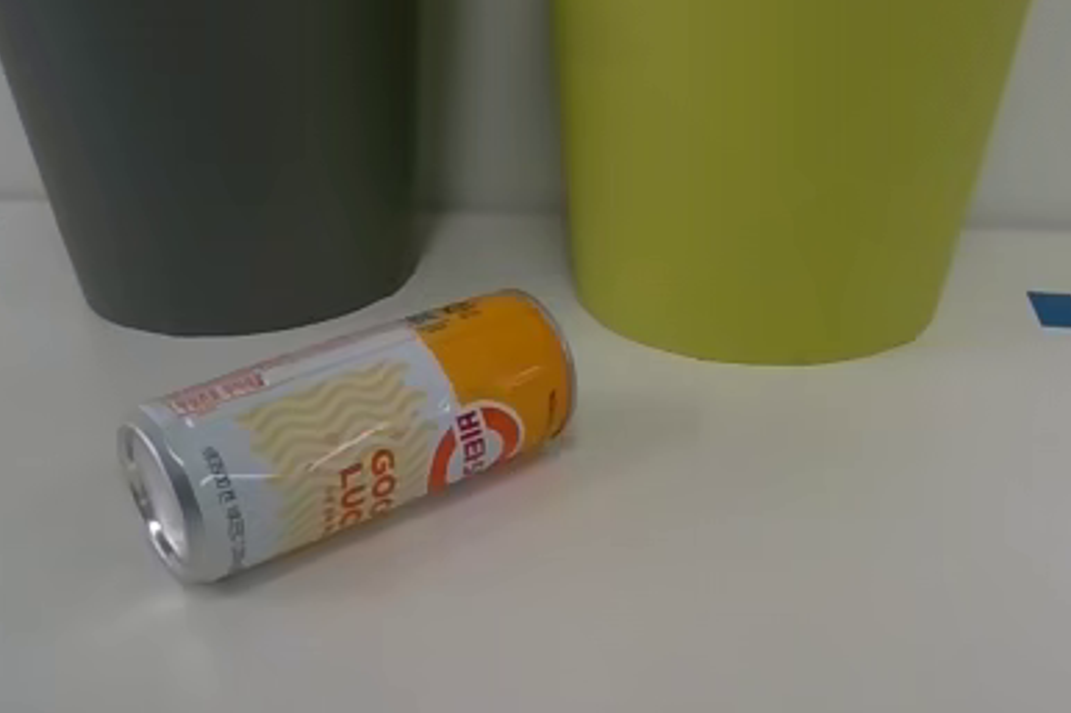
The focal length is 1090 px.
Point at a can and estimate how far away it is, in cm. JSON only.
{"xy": [251, 467], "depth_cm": 29.1}
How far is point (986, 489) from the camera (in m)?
0.343
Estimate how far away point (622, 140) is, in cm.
39.8
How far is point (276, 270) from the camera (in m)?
0.446
